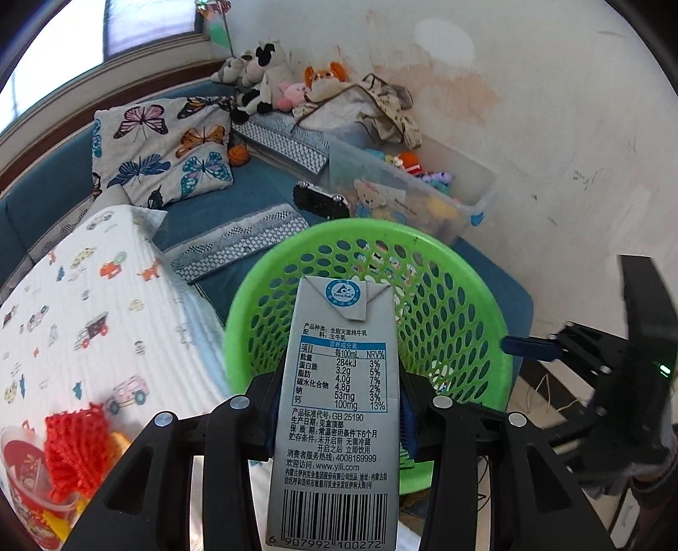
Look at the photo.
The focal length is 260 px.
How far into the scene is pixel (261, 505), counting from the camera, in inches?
5.0 in
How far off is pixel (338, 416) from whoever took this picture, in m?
0.085 m
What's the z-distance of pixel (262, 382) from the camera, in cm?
9.5 cm
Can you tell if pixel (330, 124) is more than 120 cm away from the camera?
no
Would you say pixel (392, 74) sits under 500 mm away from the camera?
no
